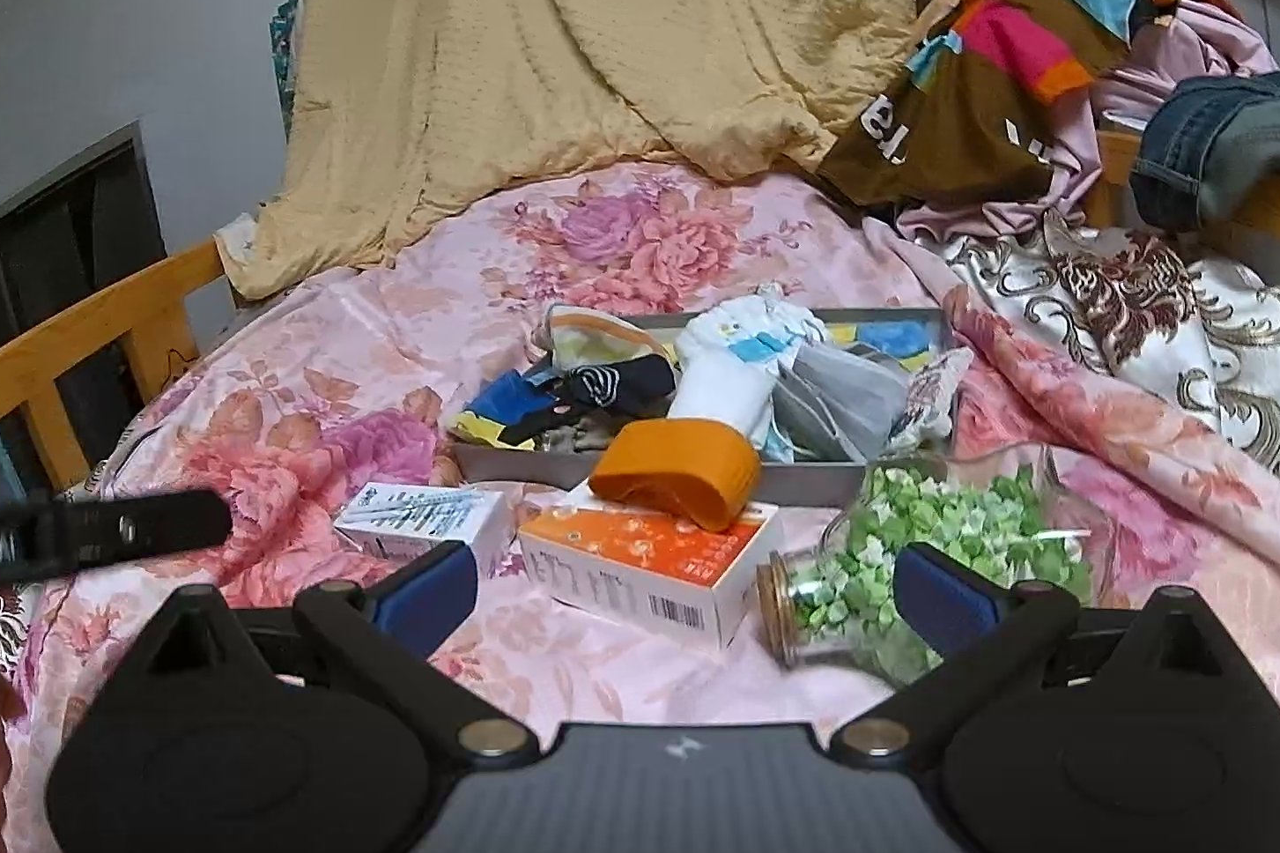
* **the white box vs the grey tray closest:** The white box
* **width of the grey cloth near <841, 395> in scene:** 8 centimetres
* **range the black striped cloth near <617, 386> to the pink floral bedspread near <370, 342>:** 36 centimetres
